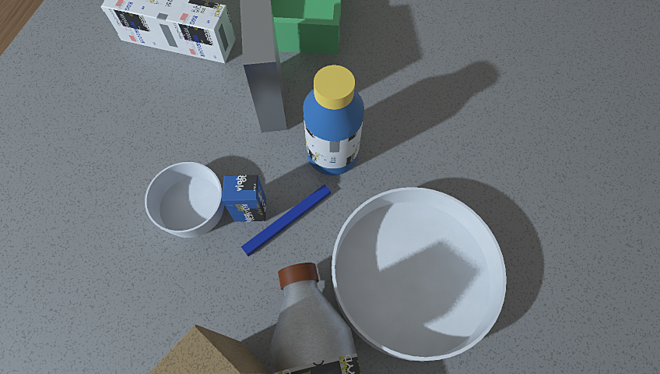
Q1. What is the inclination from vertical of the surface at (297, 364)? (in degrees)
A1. 68

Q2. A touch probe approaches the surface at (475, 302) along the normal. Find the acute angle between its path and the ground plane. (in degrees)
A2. 90

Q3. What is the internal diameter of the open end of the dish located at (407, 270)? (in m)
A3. 0.13

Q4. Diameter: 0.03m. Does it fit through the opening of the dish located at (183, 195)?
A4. yes

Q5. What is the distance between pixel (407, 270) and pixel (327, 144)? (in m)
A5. 0.12

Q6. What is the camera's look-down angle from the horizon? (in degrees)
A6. 67

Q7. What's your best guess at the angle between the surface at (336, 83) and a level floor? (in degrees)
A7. 0

